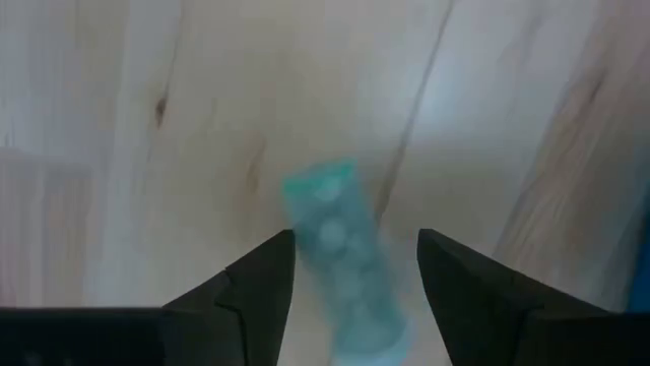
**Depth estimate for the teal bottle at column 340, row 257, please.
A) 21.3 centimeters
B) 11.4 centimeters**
B)

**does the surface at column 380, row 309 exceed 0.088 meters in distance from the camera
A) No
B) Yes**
B)

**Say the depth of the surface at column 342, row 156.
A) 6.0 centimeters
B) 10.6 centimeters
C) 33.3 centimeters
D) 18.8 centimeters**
B)

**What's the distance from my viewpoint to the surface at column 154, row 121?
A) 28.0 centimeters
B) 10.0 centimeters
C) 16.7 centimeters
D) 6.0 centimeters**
B)

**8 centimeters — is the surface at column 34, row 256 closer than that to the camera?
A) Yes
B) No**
B)

